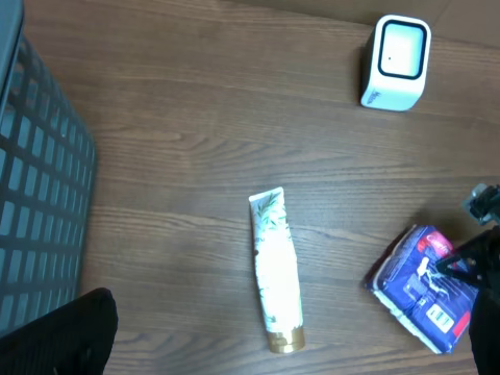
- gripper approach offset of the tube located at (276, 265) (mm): 280
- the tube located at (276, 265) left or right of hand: left
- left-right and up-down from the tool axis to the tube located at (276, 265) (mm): left 16; down 211
